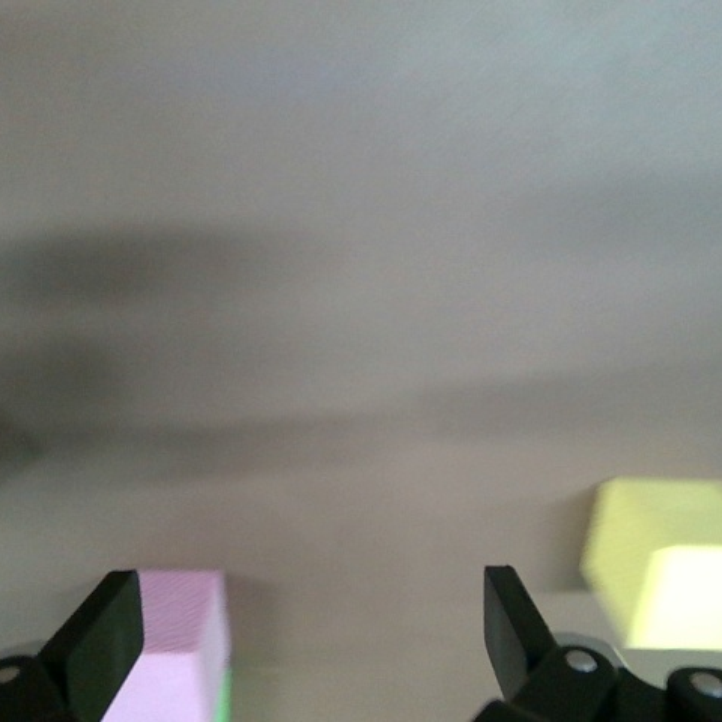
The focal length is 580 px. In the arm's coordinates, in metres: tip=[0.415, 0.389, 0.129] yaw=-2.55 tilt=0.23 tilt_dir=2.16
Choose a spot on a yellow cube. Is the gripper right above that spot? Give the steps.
Yellow cube: pixel (689, 567)
Spot straight below the gripper: (329, 392)
Offset right in the image ≈ 0.163 m
Offset up in the image ≈ -0.066 m
Image right, in the arm's axes = (cos(yaw), sin(yaw)) = (cos(-2.55), sin(-2.55)) = (-0.830, -0.558)
Image up, in the arm's axes = (-sin(yaw), cos(yaw)) = (0.558, -0.830)
Move = offset right × image right + offset up × image up = 0.163 × (-0.830, -0.558) + (-0.066) × (0.558, -0.830) = (-0.172, -0.036) m
Goal = tip + move = (0.415, 0.389) + (-0.172, -0.036) = (0.243, 0.353) m
Distance to move = √((-0.172)² + (-0.036)²) = 0.176 m
Lined up (within 0.02 m)? 0.176 ≥ 0.02, so no
